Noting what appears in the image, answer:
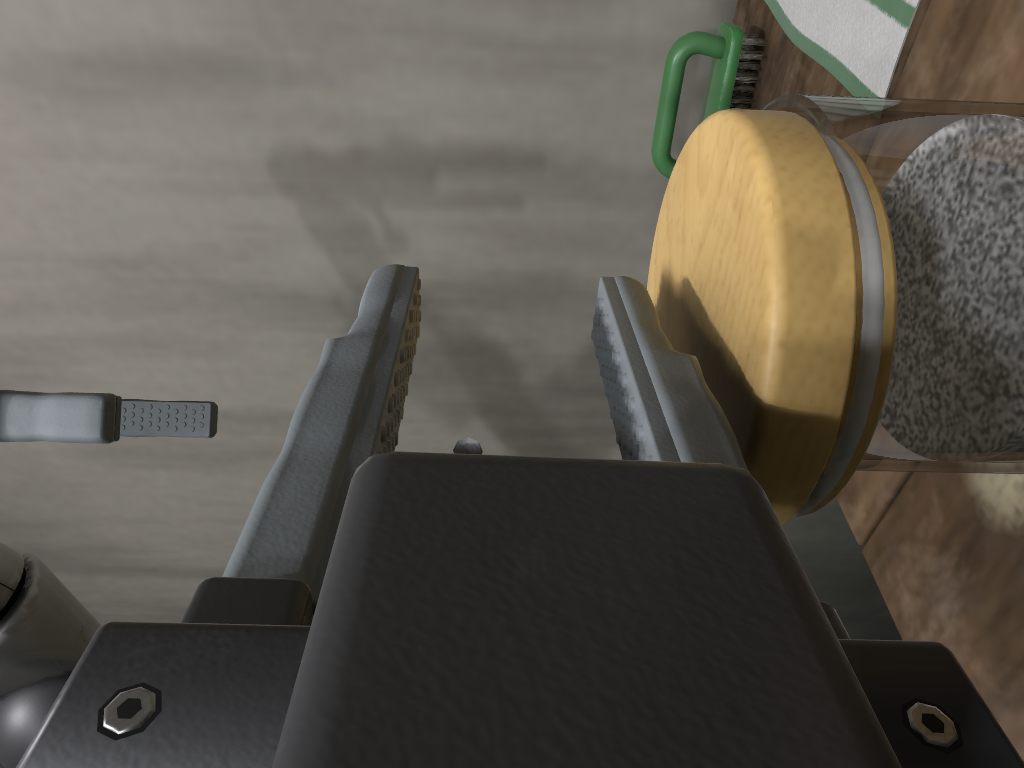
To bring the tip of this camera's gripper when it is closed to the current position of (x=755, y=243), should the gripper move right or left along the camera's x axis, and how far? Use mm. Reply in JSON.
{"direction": "right", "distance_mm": 46}

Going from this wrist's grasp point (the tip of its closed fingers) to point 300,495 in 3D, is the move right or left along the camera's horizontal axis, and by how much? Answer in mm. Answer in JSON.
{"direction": "left", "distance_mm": 28}

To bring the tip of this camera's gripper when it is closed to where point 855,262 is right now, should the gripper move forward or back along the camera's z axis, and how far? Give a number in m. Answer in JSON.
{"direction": "back", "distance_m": 0.049}

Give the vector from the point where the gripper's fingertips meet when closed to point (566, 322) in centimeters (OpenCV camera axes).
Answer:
(7.8, -6.7, 78.9)

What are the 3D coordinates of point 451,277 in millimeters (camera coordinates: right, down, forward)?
(-81, -143, 905)

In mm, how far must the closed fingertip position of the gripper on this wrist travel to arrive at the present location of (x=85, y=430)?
171

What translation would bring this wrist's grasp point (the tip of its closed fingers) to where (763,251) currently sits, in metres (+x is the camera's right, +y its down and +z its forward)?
(0.046, -0.004, -0.046)

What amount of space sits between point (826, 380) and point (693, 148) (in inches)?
2.93

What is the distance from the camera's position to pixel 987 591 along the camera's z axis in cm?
32.0

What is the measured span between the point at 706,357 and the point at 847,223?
0.04 m

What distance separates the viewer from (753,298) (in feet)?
0.41

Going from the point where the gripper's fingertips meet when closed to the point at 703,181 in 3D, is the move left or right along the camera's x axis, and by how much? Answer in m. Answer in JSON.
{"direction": "right", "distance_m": 0.046}

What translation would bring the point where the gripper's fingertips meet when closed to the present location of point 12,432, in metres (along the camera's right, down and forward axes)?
(-0.176, 0.038, 0.072)

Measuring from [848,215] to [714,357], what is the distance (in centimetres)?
3.9

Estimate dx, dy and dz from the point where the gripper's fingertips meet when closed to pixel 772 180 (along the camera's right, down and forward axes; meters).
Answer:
(0.048, -0.017, -0.044)

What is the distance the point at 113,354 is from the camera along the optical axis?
987mm

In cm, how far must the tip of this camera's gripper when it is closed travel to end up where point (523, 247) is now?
72.5

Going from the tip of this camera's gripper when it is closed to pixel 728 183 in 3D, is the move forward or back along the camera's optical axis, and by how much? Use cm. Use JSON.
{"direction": "back", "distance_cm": 2.7}

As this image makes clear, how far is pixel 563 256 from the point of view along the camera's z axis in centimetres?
88.5

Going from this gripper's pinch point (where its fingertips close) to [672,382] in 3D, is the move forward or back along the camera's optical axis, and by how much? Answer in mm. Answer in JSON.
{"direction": "back", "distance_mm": 45}
